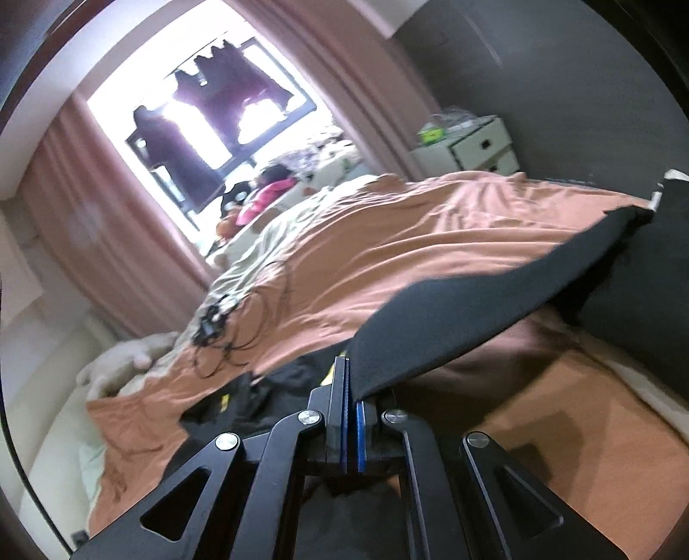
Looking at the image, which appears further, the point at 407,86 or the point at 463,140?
the point at 407,86

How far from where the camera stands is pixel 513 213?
350mm

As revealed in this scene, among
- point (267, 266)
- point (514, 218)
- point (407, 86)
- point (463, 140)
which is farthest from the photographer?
point (407, 86)

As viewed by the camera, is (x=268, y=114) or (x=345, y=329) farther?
(x=268, y=114)

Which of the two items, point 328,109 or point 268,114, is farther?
point 268,114

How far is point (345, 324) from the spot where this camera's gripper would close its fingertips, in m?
0.299

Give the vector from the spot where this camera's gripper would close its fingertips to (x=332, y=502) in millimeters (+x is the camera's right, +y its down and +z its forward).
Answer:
(-16, 154, 66)

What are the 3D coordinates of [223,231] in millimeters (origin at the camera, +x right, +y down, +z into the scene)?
(-825, -438, 1596)

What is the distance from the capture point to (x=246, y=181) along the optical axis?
1.792m

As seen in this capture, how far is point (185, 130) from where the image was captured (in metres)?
1.442

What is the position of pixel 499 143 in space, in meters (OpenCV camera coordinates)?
(0.738, -0.755, 0.985)

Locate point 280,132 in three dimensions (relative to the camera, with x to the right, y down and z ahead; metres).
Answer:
(-0.560, -1.384, 1.878)

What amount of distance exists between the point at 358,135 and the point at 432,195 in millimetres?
866

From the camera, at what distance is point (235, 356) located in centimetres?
59.1

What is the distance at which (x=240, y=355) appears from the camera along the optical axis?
0.589 meters

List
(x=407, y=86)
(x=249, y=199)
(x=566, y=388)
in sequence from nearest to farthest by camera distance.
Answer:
(x=566, y=388) → (x=407, y=86) → (x=249, y=199)

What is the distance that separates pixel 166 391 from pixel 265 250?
666 mm

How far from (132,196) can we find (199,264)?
1.915 ft

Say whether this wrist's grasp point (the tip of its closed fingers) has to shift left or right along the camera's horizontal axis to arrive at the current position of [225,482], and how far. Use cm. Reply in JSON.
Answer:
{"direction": "left", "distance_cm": 3.2}

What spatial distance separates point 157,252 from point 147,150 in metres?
0.758

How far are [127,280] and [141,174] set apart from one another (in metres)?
0.670

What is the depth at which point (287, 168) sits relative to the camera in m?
1.371

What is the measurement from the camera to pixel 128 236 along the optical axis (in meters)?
1.076

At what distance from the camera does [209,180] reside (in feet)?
4.938

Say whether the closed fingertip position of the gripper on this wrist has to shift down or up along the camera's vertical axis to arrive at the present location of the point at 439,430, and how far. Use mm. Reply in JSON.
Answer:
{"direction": "down", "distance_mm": 81}

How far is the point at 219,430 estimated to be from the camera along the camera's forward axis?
0.415 m

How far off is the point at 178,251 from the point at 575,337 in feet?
5.077
